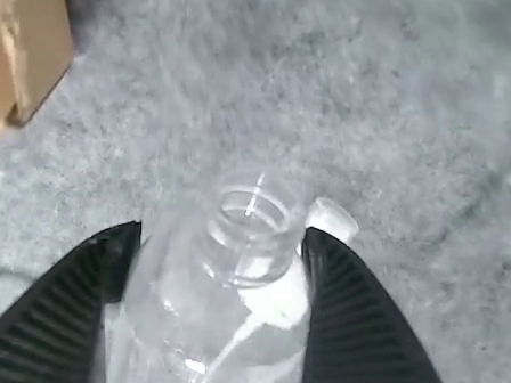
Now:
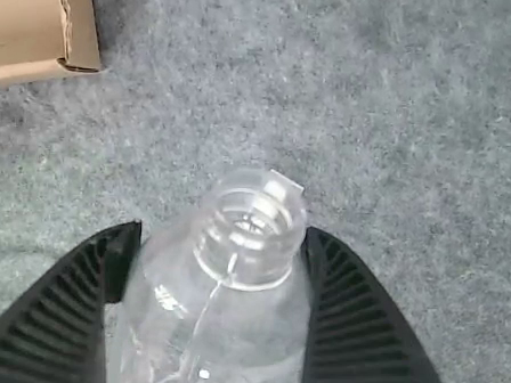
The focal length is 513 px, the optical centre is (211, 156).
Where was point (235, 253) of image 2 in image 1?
moved
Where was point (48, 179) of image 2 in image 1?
[9, 194]
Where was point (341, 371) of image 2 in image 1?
on the gripper
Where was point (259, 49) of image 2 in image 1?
[318, 34]
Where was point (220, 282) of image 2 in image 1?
moved
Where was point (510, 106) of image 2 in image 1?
out of view
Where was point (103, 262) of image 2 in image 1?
on the gripper
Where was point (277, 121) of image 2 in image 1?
[330, 135]
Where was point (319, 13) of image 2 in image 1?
out of view
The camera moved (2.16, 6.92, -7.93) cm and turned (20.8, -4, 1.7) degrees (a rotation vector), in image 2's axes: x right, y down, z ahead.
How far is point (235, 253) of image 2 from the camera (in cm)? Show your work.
Match in image 1: it moved, so can't triangulate
Depth by eye ≈ 11.9 cm
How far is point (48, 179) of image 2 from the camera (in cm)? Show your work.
Match in image 1: (9, 194)
Lens distortion: small
Corrected for the turn = (9, 194) rotated by (-20.8, 4, -1.7) degrees = (36, 398)
Disparity in y = 398 - 179 = 219 px
Pixels from centre = 398 - 156 = 242 px
Depth = (focal length * move down - pixels from centre * move ahead) / disparity = (513 * 6.92 - 242 * (-7.93)) / 219 = (3549.96 - (-1919.06)) / 219 = 5469.02 / 219 = 25.0 cm
